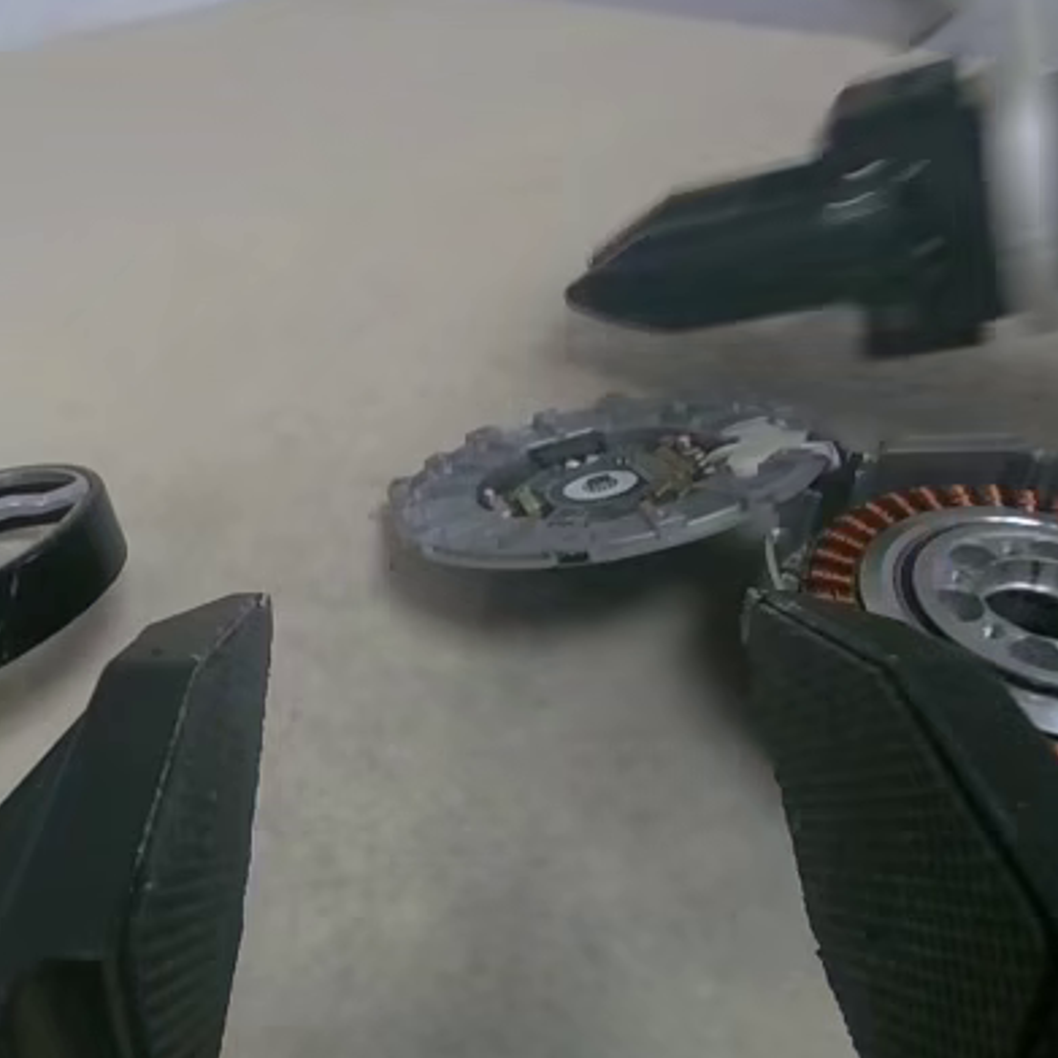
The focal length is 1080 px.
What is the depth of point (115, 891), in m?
0.06
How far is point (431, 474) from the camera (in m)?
0.24
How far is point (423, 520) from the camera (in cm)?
21.8
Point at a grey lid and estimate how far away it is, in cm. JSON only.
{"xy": [626, 474], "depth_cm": 22.4}
